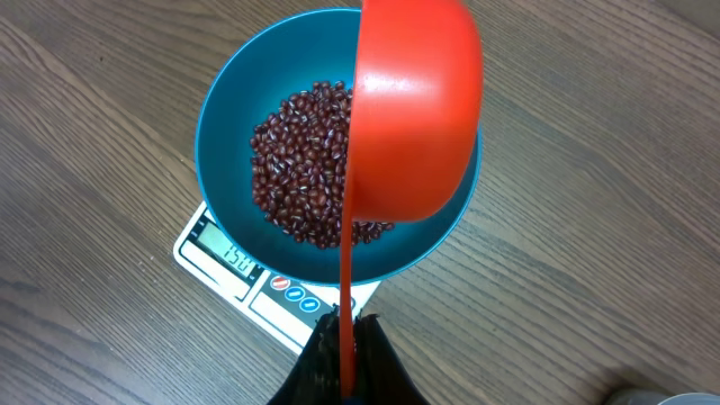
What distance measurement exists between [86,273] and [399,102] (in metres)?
0.335

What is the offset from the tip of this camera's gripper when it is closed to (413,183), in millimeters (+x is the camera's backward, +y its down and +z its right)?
(-4, -39, 16)

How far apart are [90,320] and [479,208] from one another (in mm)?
339

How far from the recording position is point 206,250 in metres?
0.293

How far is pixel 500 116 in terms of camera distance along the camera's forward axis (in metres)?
0.316

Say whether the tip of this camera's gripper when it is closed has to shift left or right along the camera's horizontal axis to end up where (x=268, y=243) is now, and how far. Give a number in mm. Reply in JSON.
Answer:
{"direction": "left", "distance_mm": 56}

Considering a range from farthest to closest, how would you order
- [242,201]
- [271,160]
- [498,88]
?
[498,88] → [271,160] → [242,201]

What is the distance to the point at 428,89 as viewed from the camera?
91 mm

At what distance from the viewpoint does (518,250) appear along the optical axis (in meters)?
0.302

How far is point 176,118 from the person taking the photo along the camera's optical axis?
1.059ft

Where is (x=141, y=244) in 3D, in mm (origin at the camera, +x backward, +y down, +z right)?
(-310, 37, -184)

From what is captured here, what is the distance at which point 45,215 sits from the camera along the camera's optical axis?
31.4cm

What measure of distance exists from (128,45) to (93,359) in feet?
0.906

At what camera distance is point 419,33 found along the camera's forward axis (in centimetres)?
9.2

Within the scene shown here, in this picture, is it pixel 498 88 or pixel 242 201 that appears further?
pixel 498 88

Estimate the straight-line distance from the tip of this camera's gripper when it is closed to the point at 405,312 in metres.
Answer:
0.214

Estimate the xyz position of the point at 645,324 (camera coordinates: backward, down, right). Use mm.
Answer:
(-292, 100, 233)

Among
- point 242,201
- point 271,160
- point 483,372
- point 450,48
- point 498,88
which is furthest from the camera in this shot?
point 498,88

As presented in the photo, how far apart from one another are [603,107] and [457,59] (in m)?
0.296

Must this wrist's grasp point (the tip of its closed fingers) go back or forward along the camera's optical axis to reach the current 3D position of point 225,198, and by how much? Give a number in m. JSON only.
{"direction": "forward", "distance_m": 0.129}

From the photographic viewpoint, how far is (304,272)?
213 millimetres

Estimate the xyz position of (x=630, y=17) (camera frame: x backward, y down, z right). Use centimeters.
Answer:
(-32.5, -16.5, 24.6)

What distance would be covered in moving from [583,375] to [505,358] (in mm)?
62

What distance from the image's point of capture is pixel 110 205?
31.4 cm

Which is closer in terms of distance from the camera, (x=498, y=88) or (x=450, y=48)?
(x=450, y=48)

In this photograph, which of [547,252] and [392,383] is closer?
[392,383]

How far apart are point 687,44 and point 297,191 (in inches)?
14.36
